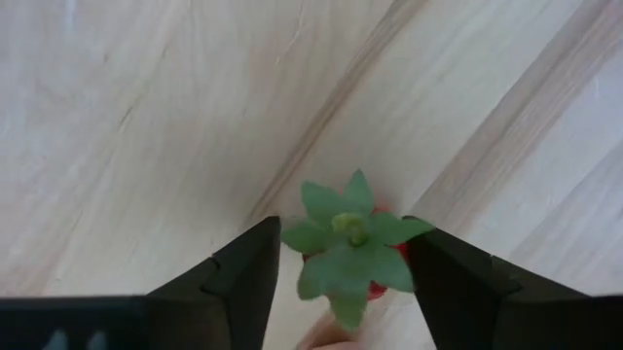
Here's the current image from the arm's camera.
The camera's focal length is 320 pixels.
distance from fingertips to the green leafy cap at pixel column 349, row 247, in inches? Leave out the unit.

0.8

